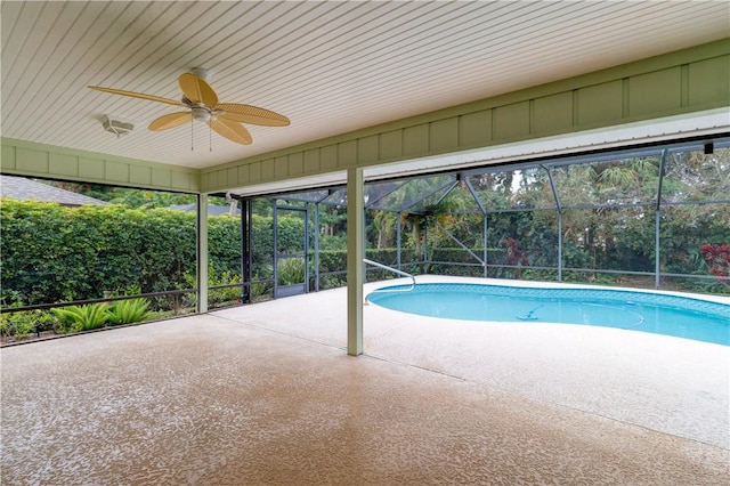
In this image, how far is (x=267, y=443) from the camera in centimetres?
255

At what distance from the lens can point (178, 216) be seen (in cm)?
754

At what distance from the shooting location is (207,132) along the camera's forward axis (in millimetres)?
4418

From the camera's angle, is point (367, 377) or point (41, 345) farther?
point (41, 345)

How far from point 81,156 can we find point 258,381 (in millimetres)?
4565

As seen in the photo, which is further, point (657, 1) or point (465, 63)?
point (465, 63)

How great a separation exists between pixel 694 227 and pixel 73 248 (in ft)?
47.5

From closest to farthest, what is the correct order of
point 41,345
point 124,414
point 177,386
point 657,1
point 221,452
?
1. point 657,1
2. point 221,452
3. point 124,414
4. point 177,386
5. point 41,345

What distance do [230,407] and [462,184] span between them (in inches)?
380

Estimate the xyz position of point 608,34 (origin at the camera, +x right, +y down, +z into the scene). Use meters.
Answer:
(1.62, -1.39, 2.32)

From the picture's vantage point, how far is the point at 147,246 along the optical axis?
703cm

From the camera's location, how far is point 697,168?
10461 mm

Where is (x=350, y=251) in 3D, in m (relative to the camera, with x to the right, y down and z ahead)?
(-0.19, 0.11, 4.54)

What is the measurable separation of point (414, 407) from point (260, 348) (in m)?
2.53

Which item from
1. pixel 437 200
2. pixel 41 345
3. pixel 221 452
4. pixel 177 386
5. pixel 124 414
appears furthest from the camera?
pixel 437 200

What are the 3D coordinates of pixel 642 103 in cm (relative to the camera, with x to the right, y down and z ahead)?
(208, -105, 261)

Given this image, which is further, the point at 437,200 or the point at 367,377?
the point at 437,200

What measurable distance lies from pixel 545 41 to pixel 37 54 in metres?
3.63

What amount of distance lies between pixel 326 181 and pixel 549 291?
703 centimetres

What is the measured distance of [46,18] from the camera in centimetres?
212

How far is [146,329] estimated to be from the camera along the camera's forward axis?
5.85 metres

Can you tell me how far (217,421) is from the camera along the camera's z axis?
2865 mm

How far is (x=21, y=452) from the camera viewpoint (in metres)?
2.43
